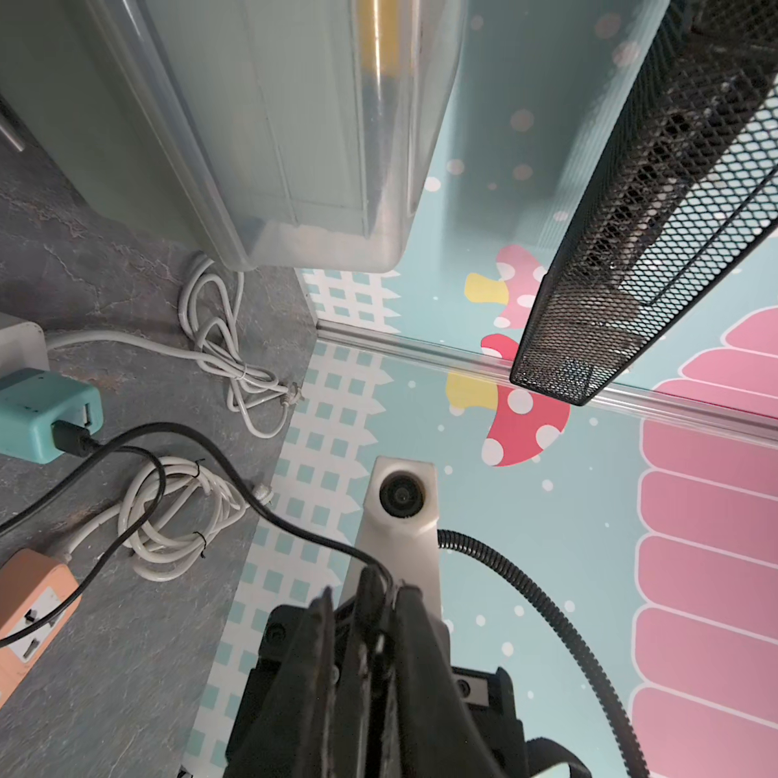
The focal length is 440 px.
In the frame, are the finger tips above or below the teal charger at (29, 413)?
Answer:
Below
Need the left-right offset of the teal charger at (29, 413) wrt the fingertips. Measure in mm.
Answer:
Left 153 millimeters
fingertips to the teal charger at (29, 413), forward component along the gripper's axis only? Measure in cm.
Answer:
Around 11.0 centimeters
